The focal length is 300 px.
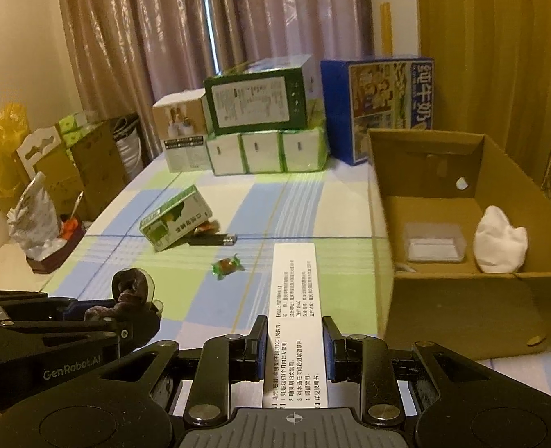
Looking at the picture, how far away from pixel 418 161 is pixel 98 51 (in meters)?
1.969

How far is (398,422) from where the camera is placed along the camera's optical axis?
0.163 feet

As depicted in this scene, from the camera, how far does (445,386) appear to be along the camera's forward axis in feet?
0.188

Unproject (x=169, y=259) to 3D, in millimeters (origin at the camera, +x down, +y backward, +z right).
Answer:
(56, -477, -172)

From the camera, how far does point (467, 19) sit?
0.542m

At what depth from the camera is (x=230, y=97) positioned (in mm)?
582

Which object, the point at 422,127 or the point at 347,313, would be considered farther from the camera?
the point at 422,127

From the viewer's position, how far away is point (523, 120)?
2.162 ft

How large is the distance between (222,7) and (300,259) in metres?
1.615

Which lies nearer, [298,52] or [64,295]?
[64,295]

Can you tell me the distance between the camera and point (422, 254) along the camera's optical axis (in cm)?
39.2

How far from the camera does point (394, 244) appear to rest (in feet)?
1.393

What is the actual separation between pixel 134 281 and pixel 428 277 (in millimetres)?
207

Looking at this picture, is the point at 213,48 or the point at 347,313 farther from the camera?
the point at 213,48

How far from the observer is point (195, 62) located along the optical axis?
4.819 feet

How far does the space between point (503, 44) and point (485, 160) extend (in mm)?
479

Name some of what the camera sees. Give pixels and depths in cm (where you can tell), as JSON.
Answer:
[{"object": "long white medicine box", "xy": [296, 294], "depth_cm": 14.0}, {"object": "open cardboard box", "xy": [458, 299], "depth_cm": 20.5}, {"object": "white cloth", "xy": [499, 241], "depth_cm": 31.8}, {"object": "clear plastic case", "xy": [434, 245]}, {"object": "scrunchie", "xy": [130, 288], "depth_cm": 19.0}]

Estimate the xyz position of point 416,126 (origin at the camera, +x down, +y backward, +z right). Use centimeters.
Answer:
(-24.7, -67.2, 34.1)
